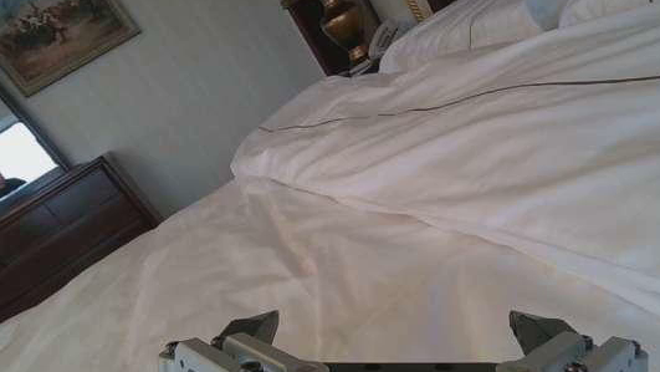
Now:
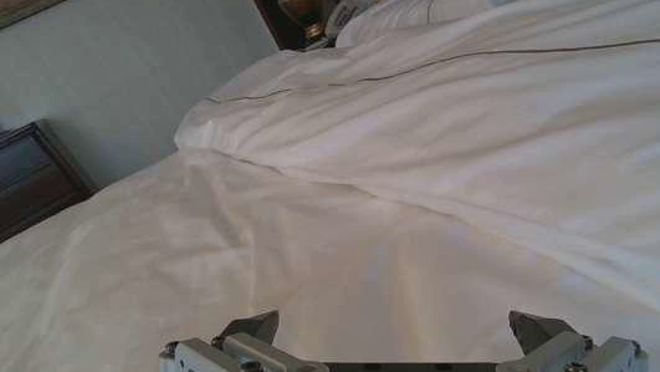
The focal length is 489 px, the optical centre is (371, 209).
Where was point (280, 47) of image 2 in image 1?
[326, 73]
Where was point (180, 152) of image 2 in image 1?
[238, 181]
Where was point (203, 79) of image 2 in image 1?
[253, 105]
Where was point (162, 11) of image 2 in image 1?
[213, 44]
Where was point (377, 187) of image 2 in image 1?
[431, 217]
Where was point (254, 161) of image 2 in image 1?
[310, 190]
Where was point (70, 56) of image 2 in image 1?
[131, 92]
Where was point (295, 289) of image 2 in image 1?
[359, 318]
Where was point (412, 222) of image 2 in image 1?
[467, 251]
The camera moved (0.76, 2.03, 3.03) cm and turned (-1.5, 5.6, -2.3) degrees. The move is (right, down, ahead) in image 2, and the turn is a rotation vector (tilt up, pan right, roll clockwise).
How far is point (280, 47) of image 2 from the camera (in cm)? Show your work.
Match in image 1: (326, 73)
Lens distortion: small
Corrected for the turn = (326, 73) rotated by (1.5, -5.6, 2.3) degrees = (283, 54)
Disparity in y = 54 − 47 = 7 px, too small to triangulate
Depth ≈ 345.6 cm
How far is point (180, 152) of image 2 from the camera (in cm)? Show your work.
Match in image 1: (238, 181)
Lens distortion: small
Corrected for the turn = (238, 181) rotated by (1.5, -5.6, 2.3) degrees = (186, 161)
Disparity in y = 161 − 152 = 9 px, too small to triangulate
Depth ≈ 139.0 cm
